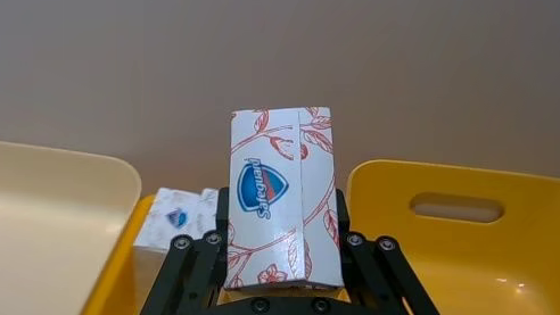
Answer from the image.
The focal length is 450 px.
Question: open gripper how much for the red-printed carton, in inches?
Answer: 1.3

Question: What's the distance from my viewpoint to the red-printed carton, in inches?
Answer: 5.6

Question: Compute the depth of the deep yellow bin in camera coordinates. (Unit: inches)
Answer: 16.2

